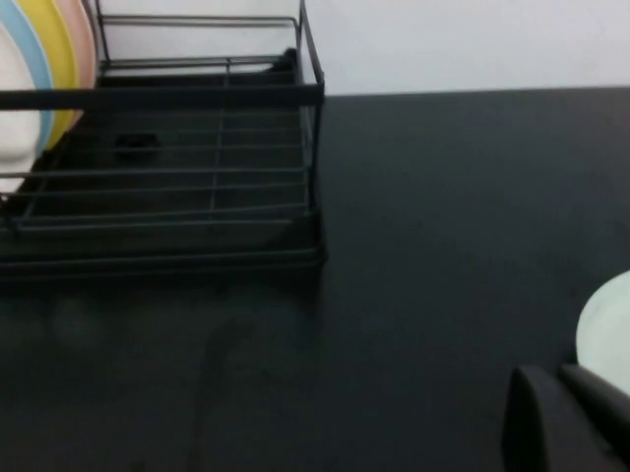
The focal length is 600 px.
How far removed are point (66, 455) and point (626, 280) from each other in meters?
0.368

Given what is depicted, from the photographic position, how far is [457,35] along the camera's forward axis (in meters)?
0.658

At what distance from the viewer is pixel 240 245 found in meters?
0.441

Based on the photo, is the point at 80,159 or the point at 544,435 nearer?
the point at 544,435

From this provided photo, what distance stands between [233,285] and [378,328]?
4.17 inches

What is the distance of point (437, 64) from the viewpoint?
26.64 inches

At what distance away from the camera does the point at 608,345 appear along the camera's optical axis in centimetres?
38.5

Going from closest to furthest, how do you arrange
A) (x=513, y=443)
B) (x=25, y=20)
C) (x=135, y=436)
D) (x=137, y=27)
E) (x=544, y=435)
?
(x=544, y=435) < (x=513, y=443) < (x=135, y=436) < (x=25, y=20) < (x=137, y=27)

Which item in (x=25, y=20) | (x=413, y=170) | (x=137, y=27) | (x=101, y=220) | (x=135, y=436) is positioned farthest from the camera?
(x=137, y=27)

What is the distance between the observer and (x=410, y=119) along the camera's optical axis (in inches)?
24.36

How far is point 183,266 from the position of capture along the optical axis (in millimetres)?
431

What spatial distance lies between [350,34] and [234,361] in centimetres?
41.8

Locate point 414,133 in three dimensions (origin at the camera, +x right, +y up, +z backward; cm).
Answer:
(10.3, 11.6, -59.6)

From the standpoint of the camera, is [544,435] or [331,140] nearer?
[544,435]

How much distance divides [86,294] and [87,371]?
0.067 metres

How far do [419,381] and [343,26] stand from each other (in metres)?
0.422

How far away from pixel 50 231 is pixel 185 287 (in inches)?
4.61

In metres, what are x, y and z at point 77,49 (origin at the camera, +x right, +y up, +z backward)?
(-0.174, 0.149, -0.447)

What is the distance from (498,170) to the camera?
549 mm

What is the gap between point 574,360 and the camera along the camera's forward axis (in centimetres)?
38.1

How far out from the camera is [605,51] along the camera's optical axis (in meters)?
0.692

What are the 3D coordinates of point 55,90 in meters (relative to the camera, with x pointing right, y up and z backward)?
(-0.147, 0.091, -0.344)

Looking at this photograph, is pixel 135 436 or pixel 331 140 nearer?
pixel 135 436
